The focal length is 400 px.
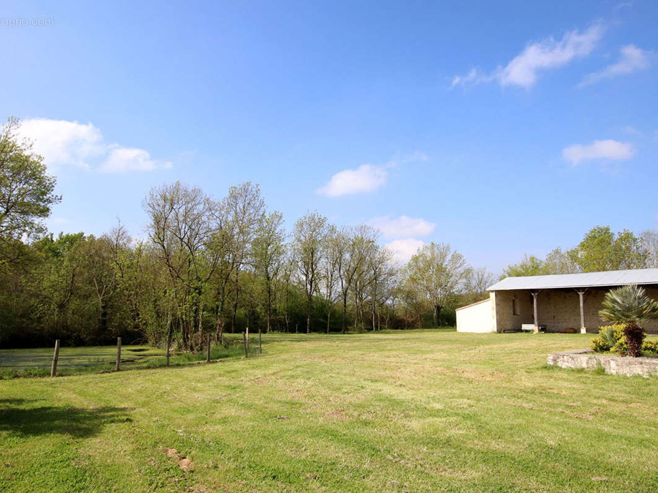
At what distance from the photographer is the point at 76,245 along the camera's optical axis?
33.4m

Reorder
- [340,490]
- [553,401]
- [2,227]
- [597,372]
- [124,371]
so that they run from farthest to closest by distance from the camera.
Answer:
[2,227] → [124,371] → [597,372] → [553,401] → [340,490]

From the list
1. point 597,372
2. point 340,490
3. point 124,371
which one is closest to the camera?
point 340,490

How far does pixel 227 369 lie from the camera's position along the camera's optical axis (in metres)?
12.6

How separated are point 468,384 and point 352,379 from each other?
2.71m

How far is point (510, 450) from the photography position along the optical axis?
16.0ft

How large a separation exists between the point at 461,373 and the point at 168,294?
13.5m

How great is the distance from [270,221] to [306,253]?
7.70 meters

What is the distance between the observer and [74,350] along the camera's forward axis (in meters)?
22.2

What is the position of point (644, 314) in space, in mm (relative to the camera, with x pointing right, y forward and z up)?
(8026, 10503, -1755)

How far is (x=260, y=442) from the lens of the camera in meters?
5.15

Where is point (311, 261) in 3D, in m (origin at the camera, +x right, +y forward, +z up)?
(-1.91, 41.84, -1.56)

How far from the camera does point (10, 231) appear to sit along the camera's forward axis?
58.1ft

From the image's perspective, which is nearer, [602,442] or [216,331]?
[602,442]

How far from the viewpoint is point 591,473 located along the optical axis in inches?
169

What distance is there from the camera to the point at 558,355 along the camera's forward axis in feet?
36.2

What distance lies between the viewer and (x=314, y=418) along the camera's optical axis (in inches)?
250

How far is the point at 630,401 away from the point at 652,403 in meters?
0.30

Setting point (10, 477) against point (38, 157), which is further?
point (38, 157)

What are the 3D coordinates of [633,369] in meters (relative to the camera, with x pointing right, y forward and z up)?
(6.89, 9.32, -2.80)

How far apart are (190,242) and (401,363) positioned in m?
14.1

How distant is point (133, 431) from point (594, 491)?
18.2 ft

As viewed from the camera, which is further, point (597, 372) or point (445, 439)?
point (597, 372)
